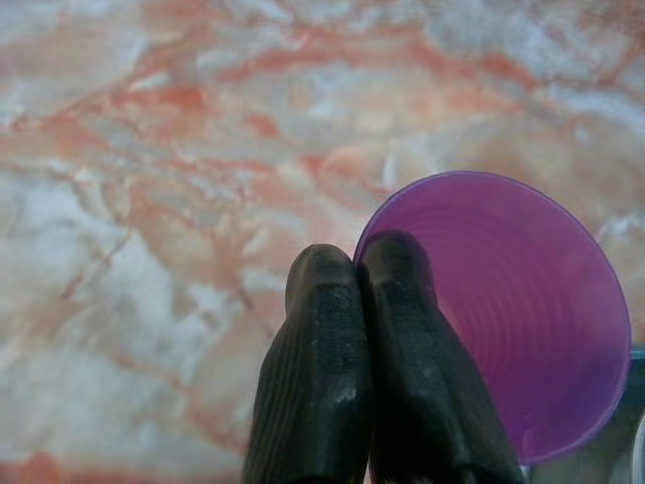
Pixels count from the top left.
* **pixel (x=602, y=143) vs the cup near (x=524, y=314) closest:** The cup near (x=524, y=314)
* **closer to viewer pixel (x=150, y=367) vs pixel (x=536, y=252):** Pixel (x=536, y=252)
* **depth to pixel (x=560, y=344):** 12.2 cm
